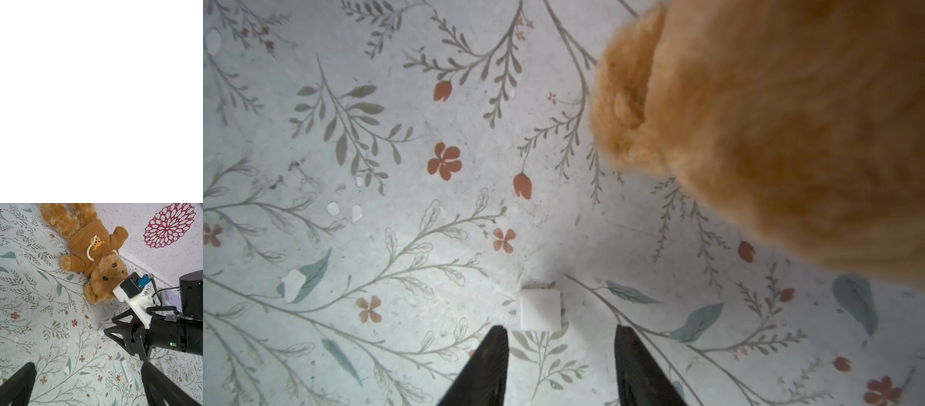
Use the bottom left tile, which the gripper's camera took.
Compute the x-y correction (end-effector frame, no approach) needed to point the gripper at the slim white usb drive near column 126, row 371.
Adjust 95 mm right and 201 mm down.

